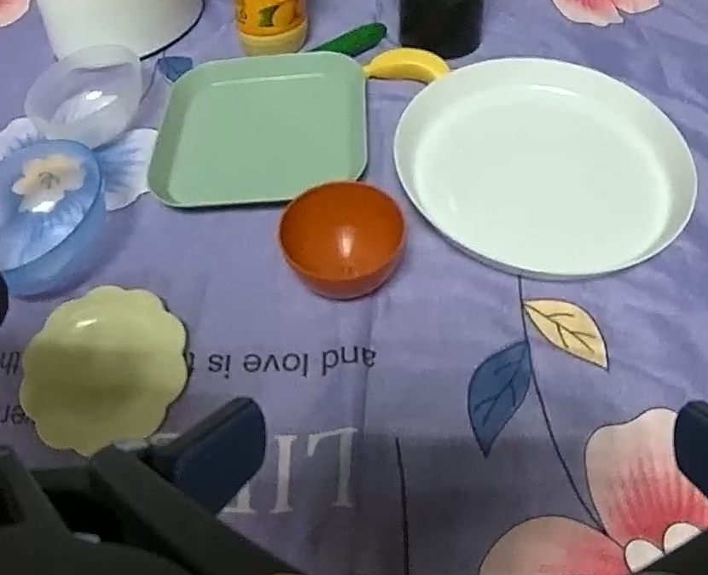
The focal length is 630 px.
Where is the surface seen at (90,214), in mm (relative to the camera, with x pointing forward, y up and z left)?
(348, 40, 156)

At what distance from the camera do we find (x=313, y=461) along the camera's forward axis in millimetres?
283

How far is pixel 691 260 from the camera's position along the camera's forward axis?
13.09 inches

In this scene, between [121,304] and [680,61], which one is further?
[680,61]

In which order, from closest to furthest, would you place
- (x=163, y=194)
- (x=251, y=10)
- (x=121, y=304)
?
1. (x=121, y=304)
2. (x=163, y=194)
3. (x=251, y=10)

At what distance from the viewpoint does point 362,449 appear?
28.5 cm

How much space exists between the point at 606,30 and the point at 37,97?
18.30 inches

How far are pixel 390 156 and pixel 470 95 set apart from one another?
0.078 metres

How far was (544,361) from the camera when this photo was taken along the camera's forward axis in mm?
303

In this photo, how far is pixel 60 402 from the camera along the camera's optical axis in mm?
302

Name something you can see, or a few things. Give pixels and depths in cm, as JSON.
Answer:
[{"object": "green square plate", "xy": [263, 130], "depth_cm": 41.4}, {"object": "orange bowl", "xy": [342, 240], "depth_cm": 34.4}, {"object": "white round plate", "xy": [544, 167], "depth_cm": 38.1}]

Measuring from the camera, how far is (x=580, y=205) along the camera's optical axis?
0.362 meters

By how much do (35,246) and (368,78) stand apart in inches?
10.12

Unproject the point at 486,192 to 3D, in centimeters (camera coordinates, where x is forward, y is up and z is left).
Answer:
(37.1, 5.7, -7.9)

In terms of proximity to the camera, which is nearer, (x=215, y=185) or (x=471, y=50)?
(x=215, y=185)

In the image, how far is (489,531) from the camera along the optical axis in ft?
0.845

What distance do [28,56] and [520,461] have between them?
0.527m

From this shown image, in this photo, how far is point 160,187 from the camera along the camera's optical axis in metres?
0.390
